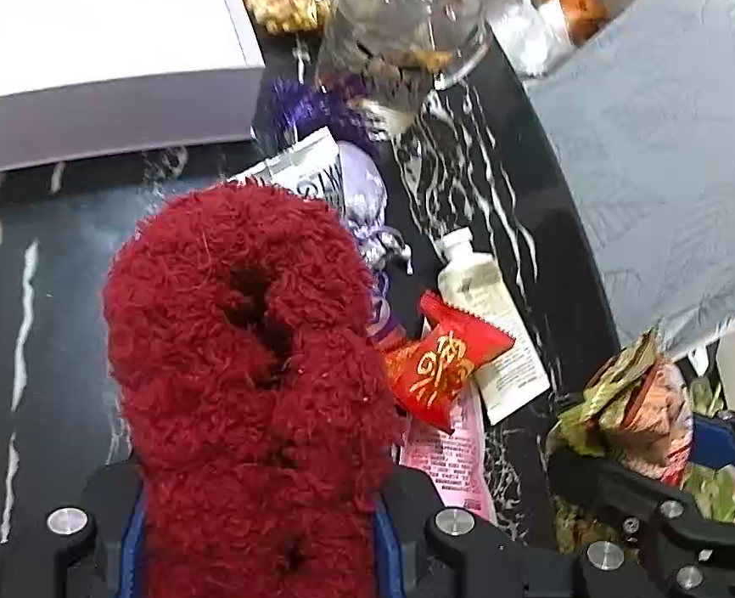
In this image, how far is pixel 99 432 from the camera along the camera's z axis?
20.6 centimetres

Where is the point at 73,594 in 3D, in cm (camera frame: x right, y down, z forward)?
(-4.0, 4.4, 5.8)

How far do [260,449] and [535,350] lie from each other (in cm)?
25.3

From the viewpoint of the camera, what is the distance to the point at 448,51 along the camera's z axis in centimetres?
27.7

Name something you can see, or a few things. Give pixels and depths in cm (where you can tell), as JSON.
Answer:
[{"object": "glass teapot", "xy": [394, 36]}, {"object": "small white bottle", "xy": [485, 307]}, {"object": "red sweet wrapper", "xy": [436, 365], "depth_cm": 23.4}, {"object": "open white box", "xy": [81, 42], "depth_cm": 29.8}]

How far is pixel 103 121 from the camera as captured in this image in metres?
0.246

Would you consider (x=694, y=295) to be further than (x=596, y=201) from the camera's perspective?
No

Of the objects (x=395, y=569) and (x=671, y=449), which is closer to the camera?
(x=395, y=569)

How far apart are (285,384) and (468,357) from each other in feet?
0.530

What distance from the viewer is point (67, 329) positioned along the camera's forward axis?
0.220 m

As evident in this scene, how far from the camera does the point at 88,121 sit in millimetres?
242

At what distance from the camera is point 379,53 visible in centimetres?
26.7

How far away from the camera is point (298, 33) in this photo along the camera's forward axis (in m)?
0.369

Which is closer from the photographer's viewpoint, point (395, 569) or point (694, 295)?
point (395, 569)

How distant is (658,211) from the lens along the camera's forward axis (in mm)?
514

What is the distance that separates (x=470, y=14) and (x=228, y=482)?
0.285 meters

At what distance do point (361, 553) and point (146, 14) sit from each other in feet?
1.289

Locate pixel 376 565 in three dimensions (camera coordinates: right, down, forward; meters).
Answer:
(0.003, 0.046, 0.082)
